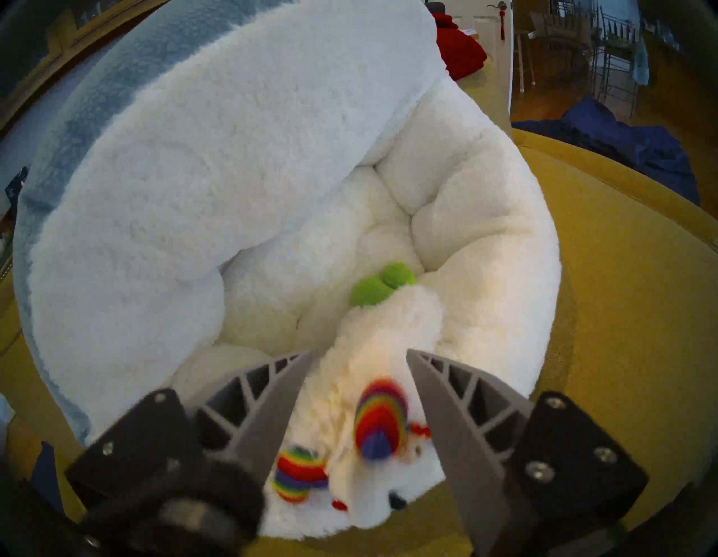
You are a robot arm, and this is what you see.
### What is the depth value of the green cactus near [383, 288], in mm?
270 mm.

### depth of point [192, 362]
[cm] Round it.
18 cm.

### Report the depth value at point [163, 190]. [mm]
100 mm.

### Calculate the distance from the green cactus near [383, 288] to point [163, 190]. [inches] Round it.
8 in.

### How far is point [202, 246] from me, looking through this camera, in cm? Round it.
13 cm.

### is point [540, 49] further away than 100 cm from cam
Yes.

